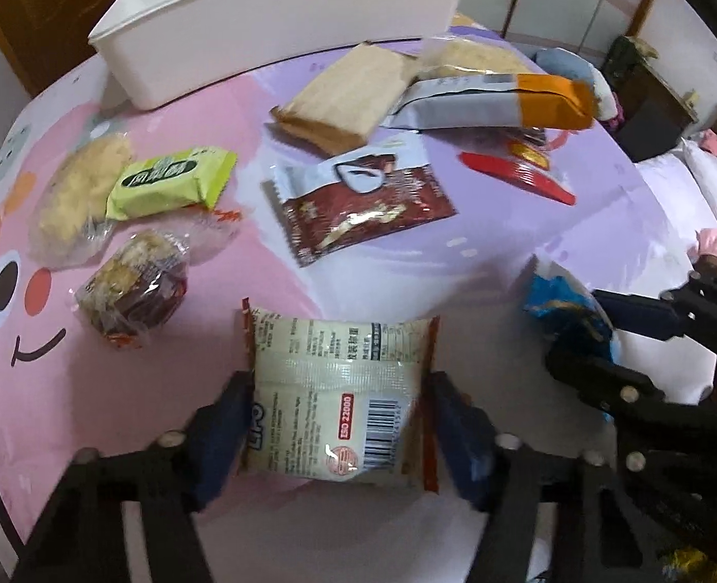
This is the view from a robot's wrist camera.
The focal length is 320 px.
<question>Compare the depth of the long white plastic bin at (281,35) and the glossy dark-red snack wrapper at (364,206); which is closer to the camera?</question>
<answer>the glossy dark-red snack wrapper</answer>
<question>Can you tell me whether the surface at (144,263) or the surface at (497,330) is closer to the camera?</question>
<answer>the surface at (144,263)</answer>
<question>the camera and the surface at (199,372) less than 2.5 inches apart?</question>
<answer>no</answer>
<question>Of the surface at (487,429) and the surface at (509,305), which lies nearer to the camera?</question>
<answer>It looks like the surface at (487,429) is nearer.</answer>
